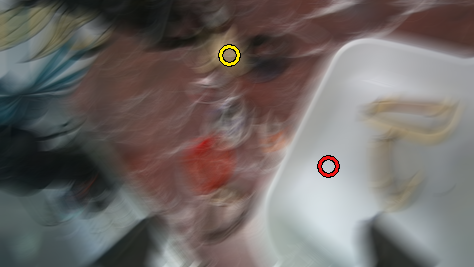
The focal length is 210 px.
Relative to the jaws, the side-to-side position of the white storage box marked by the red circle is 8.8 cm right.
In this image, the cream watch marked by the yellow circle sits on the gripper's left.
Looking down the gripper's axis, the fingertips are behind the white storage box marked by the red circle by 14.3 cm.
